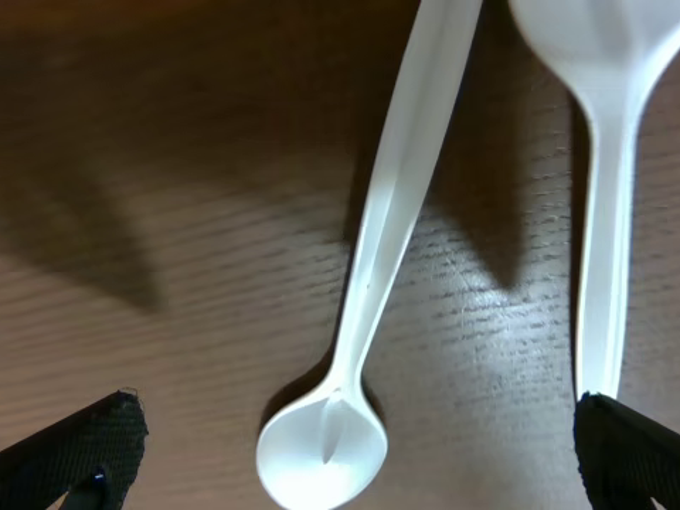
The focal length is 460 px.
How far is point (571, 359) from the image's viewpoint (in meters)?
0.120

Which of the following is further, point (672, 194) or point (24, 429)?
point (24, 429)

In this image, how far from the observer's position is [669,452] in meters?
0.066

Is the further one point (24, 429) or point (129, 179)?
point (24, 429)

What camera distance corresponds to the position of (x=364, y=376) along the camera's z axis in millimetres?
125

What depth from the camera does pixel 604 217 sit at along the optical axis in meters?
0.099

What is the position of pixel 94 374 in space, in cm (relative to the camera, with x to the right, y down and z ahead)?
(-6.8, 3.3, 12.8)

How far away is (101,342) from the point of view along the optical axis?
122 mm

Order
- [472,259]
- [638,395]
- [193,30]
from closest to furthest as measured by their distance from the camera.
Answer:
[193,30], [472,259], [638,395]

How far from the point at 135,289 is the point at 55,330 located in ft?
0.090

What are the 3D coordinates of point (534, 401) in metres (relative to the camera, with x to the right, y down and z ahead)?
(0.055, 0.042, 0.128)

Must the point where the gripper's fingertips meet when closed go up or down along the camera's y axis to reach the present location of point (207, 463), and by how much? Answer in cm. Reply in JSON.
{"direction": "down", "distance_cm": 3.2}

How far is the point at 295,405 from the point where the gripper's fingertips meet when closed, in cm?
3.4

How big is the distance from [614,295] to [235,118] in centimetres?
9.6

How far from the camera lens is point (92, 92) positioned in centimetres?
9.0

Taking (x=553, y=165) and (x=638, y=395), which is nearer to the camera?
(x=553, y=165)

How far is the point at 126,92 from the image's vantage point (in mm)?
90

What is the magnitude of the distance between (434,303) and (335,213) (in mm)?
34

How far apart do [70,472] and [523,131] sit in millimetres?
101

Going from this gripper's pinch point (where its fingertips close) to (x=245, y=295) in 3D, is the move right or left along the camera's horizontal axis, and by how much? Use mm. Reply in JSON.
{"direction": "left", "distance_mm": 25}

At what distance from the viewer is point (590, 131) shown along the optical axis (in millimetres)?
90

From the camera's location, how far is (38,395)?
133 millimetres

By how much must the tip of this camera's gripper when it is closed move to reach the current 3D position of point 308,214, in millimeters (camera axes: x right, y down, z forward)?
(-9, -43, 7)

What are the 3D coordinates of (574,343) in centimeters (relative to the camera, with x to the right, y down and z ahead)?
(6.1, 2.3, 11.7)

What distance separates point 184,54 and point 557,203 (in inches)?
3.21

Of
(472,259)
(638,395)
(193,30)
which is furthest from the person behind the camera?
(638,395)

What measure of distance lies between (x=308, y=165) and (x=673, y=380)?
11.6 cm
